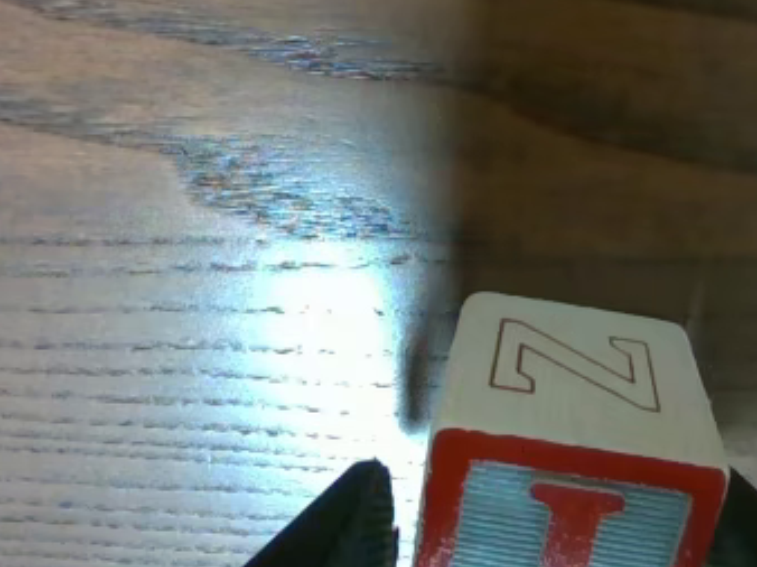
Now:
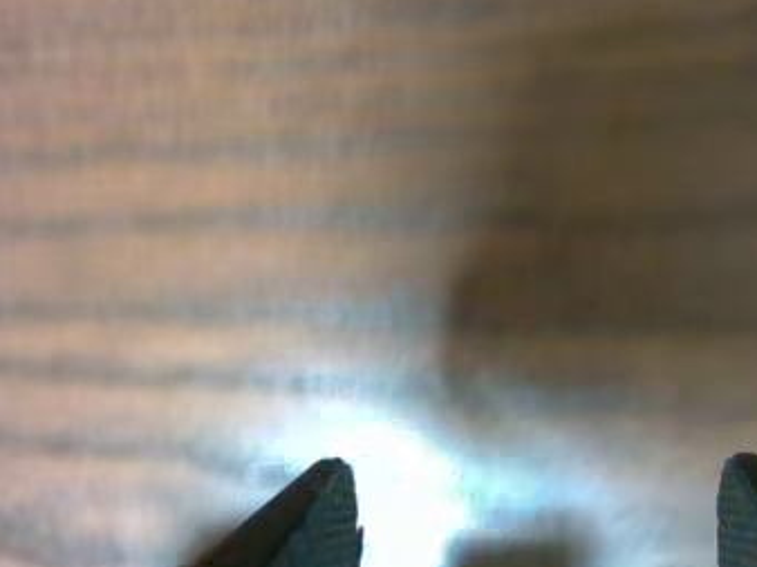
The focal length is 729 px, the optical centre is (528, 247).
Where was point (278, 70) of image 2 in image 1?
out of view
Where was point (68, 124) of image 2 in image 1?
out of view
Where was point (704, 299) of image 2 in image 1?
out of view
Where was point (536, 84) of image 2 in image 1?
out of view
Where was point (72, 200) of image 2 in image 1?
out of view
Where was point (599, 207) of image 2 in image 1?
out of view
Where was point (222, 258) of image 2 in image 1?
out of view
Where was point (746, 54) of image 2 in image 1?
out of view
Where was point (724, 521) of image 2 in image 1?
on the gripper
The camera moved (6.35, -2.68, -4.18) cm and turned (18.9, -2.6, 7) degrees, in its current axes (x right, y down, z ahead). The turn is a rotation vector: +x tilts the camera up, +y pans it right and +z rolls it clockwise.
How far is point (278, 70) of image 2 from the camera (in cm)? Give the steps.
Match in image 1: out of view, so can't triangulate
Depth by eye: about 12.7 cm
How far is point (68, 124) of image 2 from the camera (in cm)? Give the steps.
Match in image 1: out of view, so can't triangulate
Depth by eye: about 12.9 cm
